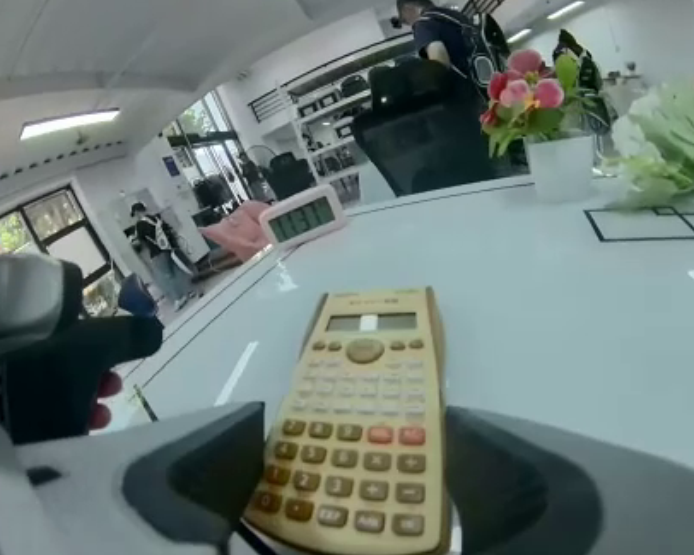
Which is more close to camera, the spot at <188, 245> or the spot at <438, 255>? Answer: the spot at <438, 255>
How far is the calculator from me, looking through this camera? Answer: 7.1cm
